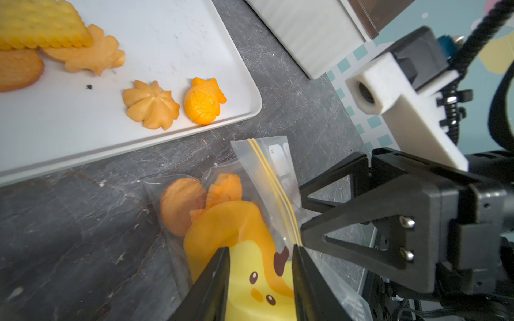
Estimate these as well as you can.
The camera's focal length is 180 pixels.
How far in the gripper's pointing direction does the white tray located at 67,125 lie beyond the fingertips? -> 5.1 centimetres
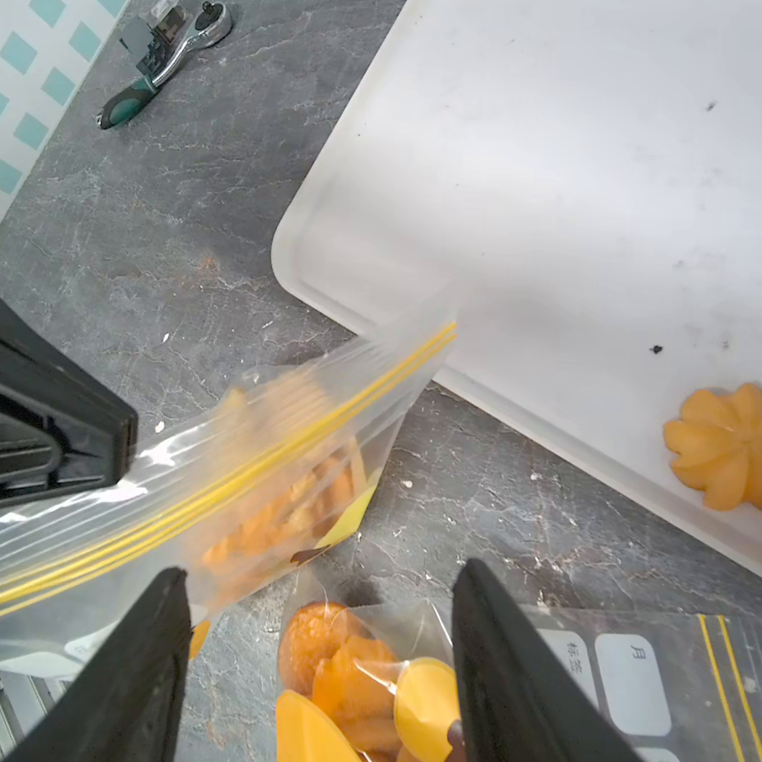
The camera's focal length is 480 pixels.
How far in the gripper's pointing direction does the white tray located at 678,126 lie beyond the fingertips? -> 18.1 centimetres
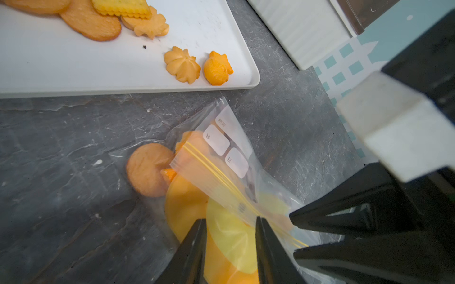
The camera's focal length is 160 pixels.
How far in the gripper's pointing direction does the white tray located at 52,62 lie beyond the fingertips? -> 6.6 centimetres
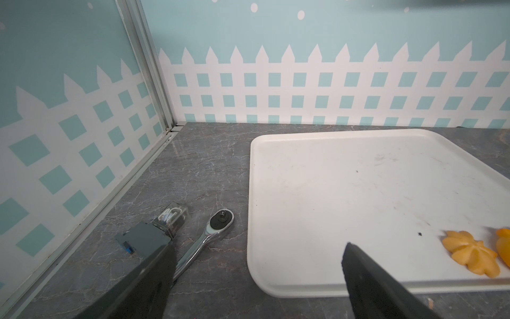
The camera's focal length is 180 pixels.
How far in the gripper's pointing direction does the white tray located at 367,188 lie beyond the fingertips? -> 15.5 centimetres
